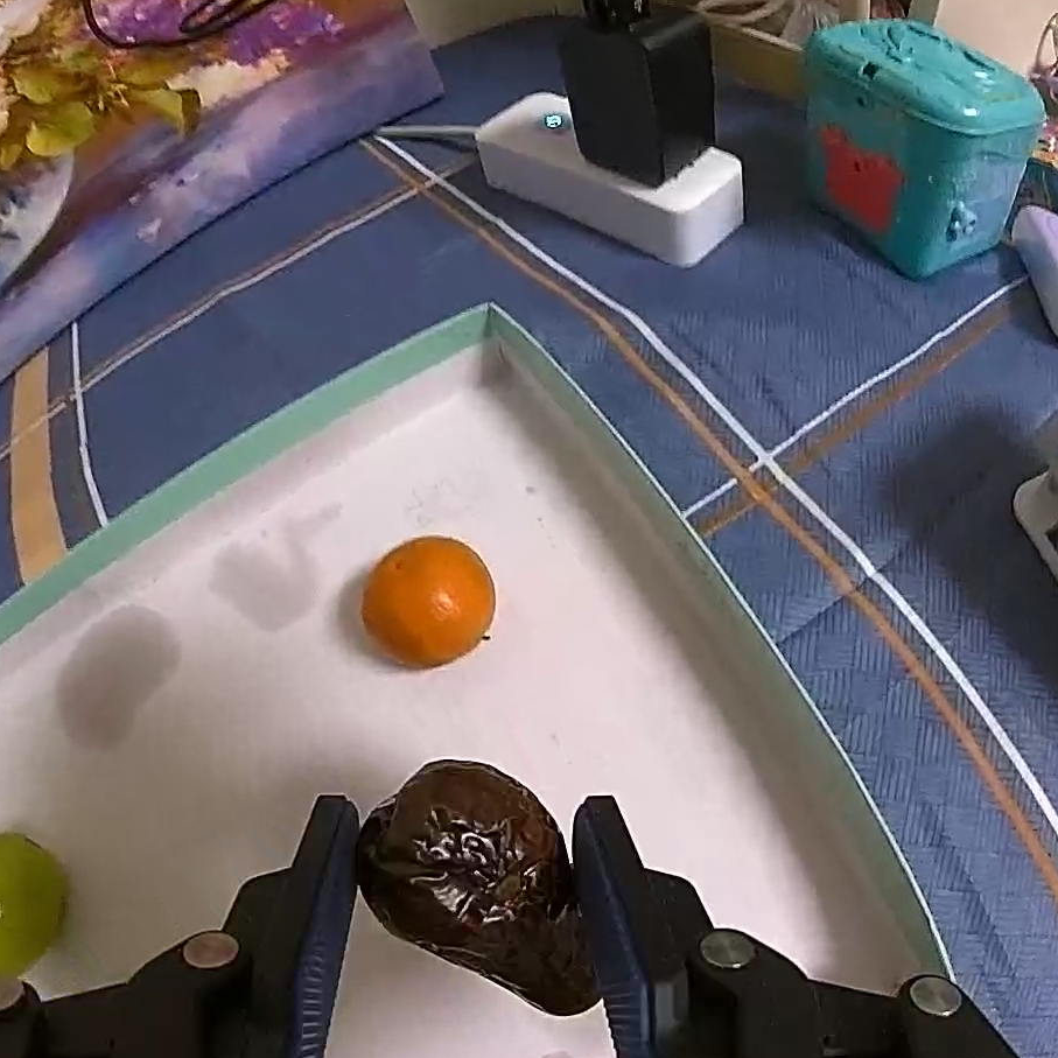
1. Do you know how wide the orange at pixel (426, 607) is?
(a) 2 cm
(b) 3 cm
b
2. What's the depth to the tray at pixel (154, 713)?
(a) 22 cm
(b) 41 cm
a
